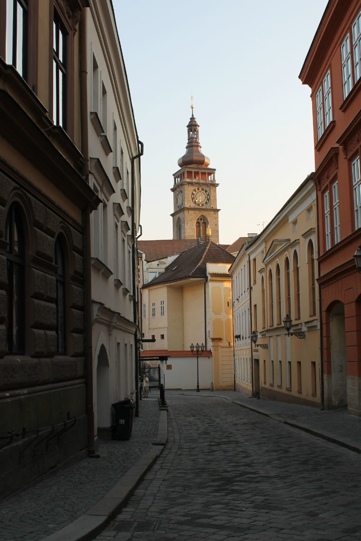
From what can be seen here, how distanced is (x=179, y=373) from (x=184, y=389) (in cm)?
143

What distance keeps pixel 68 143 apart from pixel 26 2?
243 centimetres

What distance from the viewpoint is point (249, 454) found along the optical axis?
43.1ft

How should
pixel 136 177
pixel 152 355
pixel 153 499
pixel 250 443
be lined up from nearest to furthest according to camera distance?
pixel 153 499 → pixel 250 443 → pixel 136 177 → pixel 152 355

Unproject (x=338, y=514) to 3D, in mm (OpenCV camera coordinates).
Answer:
(1759, 2712, 7255)

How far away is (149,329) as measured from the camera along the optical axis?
2799 inches

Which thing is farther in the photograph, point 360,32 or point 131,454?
point 360,32

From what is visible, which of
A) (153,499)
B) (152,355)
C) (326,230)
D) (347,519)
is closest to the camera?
(347,519)

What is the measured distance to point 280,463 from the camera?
1158cm

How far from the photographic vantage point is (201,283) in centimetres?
6415

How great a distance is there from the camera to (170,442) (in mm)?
15975

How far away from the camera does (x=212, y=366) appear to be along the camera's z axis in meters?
58.6

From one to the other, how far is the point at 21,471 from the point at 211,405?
2609cm

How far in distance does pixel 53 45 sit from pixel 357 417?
1359 centimetres

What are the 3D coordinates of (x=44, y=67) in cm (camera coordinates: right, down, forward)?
(-212, -318, 1041)

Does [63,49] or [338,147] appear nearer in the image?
[63,49]

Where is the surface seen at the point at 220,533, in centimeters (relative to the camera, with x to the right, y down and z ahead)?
(41, 266, 661)

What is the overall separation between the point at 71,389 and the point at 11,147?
4.52 m

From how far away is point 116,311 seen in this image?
18687 mm

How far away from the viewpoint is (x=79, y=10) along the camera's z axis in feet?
42.3

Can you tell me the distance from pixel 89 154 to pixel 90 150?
0.29m

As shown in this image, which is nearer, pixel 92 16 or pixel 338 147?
pixel 92 16

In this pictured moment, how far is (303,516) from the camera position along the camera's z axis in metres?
7.23
